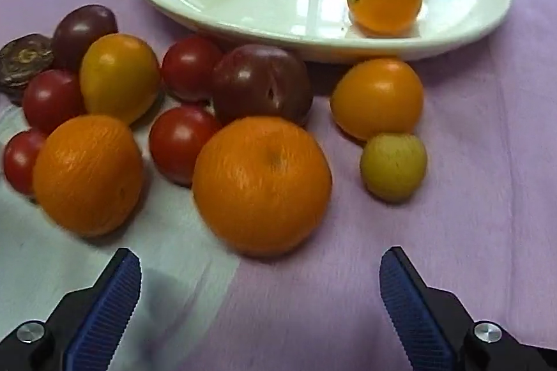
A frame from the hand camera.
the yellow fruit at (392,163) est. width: 2.6 cm
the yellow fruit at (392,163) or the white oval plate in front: the yellow fruit
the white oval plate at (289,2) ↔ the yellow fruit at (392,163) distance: 12.5 cm
